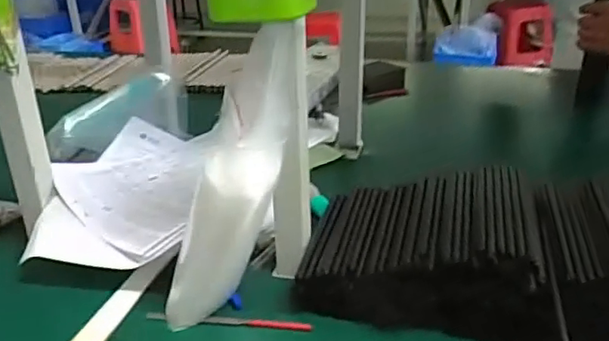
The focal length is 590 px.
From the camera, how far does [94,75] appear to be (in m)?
1.31

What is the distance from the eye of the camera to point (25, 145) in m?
0.63

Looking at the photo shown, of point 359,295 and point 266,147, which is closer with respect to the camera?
point 266,147

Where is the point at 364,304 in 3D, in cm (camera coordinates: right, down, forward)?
(5.5, 12.4, 54.7)

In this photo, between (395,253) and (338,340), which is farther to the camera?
(338,340)

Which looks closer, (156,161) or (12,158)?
(12,158)

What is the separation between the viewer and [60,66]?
1.39 metres

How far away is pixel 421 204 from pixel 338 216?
0.09m

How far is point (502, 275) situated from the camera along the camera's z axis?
1.634 ft

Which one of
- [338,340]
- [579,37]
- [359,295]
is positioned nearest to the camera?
[359,295]

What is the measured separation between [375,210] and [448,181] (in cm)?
8.6

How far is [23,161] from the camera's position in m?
0.64

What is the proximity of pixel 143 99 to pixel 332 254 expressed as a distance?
48.5 cm

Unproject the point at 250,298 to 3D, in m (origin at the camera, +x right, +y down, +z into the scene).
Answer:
(-0.057, 0.135, 0.621)

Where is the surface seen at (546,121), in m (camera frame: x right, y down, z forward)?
(0.527, -0.106, 1.297)

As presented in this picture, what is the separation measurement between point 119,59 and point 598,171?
1.05 meters

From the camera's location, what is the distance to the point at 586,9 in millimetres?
1026

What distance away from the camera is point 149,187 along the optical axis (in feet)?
2.36

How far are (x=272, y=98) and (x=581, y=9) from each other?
79.3 cm

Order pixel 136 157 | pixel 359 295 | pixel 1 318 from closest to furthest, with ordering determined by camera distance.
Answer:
pixel 359 295, pixel 1 318, pixel 136 157

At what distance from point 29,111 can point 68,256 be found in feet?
0.53

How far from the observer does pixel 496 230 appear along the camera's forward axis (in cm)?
53.7

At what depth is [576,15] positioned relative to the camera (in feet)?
3.48
